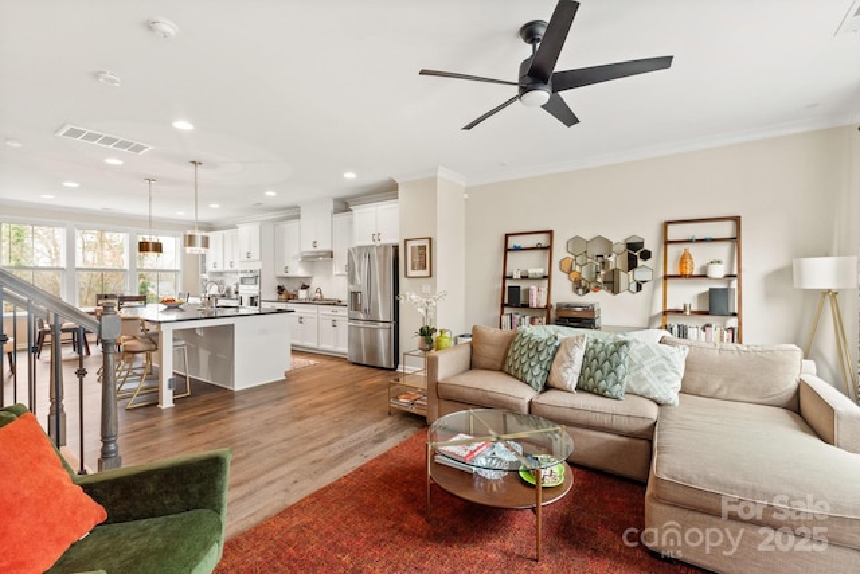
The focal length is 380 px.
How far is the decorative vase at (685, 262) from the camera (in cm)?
381.4
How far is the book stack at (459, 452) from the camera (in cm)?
205.5
